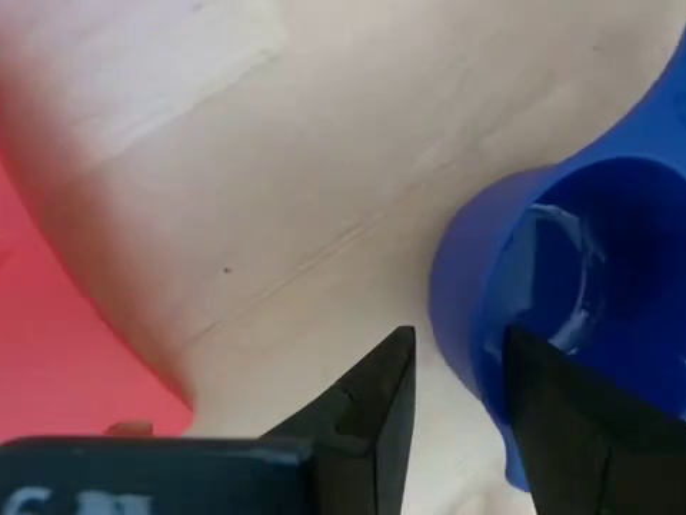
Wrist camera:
<question>If the dark blue cup located at (603, 308) and the red cup located at (25, 329) swapped places, which way would the red cup located at (25, 329) have to move across the image, right or left?</question>
<answer>right</answer>
<question>With equal real widths, which would appear wider in the image: the dark blue cup located at (603, 308) or the red cup located at (25, 329)?</question>
<answer>the red cup</answer>
<question>If a card slides sideways across the lens and the dark blue cup located at (603, 308) is still visible after the red cup located at (25, 329) is hidden, which side did the card come from, left or right?</question>
<answer>left</answer>
